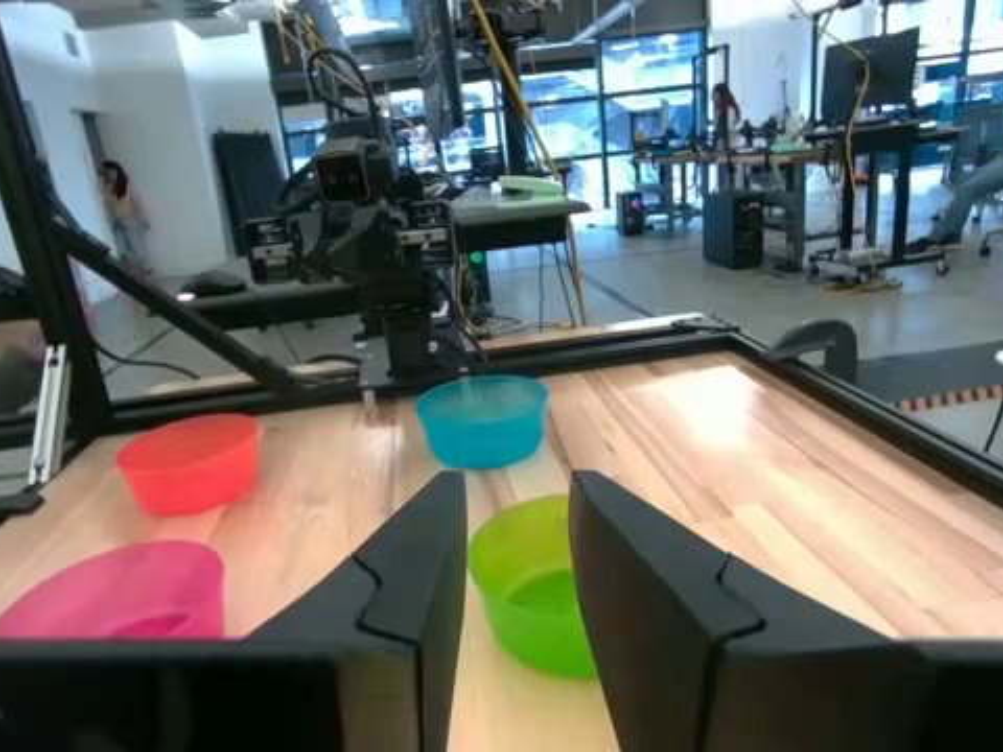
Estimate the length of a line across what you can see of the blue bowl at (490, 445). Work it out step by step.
True span ≈ 10.0 cm
Edges: (423, 423), (542, 423)
Span in pixels = 542 - 423 = 119 px
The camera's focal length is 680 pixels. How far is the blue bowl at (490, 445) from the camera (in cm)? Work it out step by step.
Distance = focal length × true span / span in pixels = 680 × 10.0 / 119 = 57.1 cm
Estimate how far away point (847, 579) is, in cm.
38.3
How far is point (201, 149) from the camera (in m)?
5.488
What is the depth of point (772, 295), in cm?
388.1
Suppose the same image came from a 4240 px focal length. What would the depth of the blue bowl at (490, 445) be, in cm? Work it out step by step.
Distance = focal length × true span / span in pixels = 4240 × 10.0 / 119 = 356.3 cm
